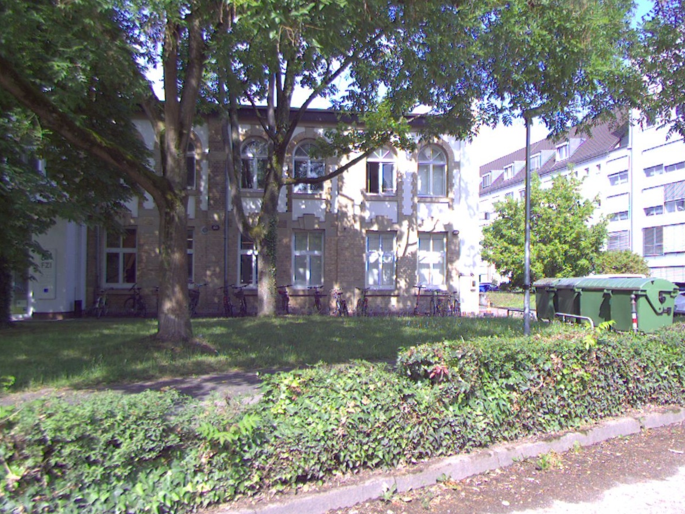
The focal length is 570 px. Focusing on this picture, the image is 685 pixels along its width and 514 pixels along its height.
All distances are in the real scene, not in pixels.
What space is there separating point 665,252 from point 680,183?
209 inches

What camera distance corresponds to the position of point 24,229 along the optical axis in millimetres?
11976

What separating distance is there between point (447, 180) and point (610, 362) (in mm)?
19415

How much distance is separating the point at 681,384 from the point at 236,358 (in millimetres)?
5690

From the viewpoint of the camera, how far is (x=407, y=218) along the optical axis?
2322 cm

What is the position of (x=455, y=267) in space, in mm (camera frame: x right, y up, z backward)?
(4683, -422, -23429)

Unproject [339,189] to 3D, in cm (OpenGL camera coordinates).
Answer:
(-11, 260, -2297)

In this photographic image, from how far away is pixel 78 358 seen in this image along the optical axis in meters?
8.38

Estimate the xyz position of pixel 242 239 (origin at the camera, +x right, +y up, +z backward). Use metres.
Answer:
(-3.91, 0.65, -22.43)

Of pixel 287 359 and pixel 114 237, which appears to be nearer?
pixel 287 359

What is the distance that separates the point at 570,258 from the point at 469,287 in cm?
1647

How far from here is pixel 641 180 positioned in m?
47.0

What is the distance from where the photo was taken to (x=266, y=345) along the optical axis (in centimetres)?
955

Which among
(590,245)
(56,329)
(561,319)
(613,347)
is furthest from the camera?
(590,245)

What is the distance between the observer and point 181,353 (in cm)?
862

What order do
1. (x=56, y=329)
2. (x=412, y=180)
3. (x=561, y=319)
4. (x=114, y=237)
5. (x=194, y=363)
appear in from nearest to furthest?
1. (x=194, y=363)
2. (x=56, y=329)
3. (x=561, y=319)
4. (x=114, y=237)
5. (x=412, y=180)

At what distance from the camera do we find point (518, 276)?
135 feet

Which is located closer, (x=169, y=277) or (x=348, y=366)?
(x=348, y=366)

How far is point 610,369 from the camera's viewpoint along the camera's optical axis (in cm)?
526

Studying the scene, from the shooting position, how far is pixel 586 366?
16.9 ft

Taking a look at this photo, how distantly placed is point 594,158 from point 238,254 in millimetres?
42054

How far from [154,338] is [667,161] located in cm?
4660

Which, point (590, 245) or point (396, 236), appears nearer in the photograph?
point (396, 236)
